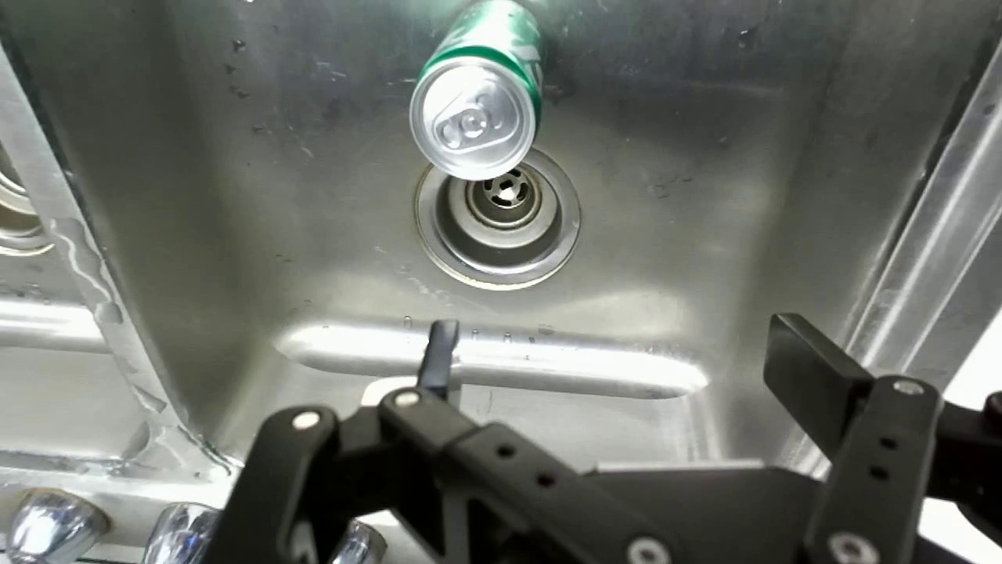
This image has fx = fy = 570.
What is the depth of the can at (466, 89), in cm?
23.7
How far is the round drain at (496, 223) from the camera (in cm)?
40.9
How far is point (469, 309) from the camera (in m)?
0.437
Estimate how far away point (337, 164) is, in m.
0.378
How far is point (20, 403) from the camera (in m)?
0.417
